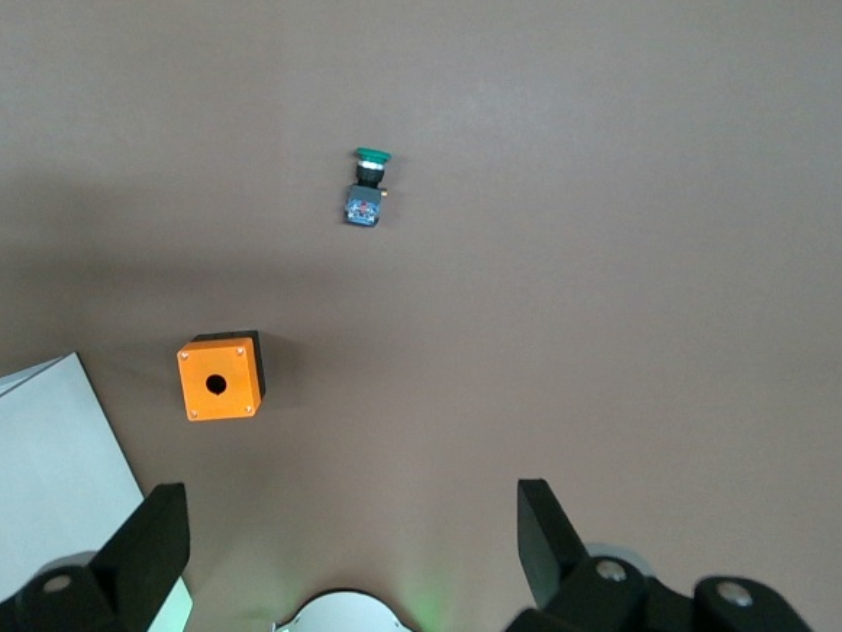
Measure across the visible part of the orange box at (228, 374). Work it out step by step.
Actual span: about 8.4 cm
Edge pixels: (181, 380), (262, 371)
Apparent span = sqrt((262 - 181)^2 + (380 - 371)^2) = 81 px
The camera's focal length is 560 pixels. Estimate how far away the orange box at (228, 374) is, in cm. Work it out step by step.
Depth = focal length * actual span / apparent span = 560 * 8.4 / 81 = 58.1 cm
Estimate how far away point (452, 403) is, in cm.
65.8
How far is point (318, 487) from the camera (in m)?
0.678
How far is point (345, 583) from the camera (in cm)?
70.7
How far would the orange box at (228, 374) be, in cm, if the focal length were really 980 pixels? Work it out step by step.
Depth = focal length * actual span / apparent span = 980 * 8.4 / 81 = 101.6 cm
